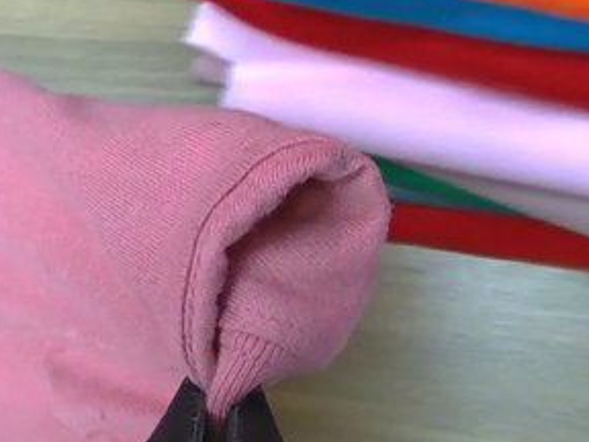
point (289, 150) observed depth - 13.8 cm
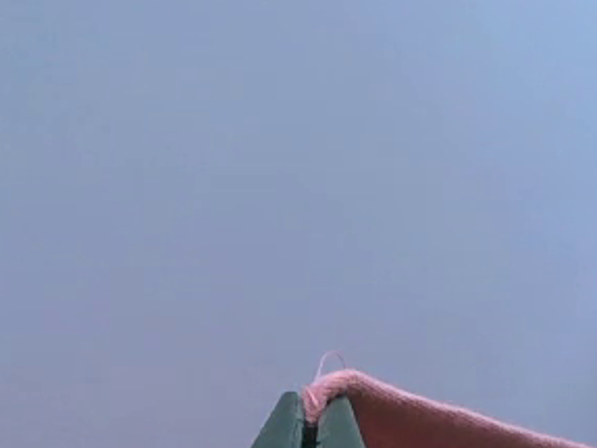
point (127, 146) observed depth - 83.0 cm
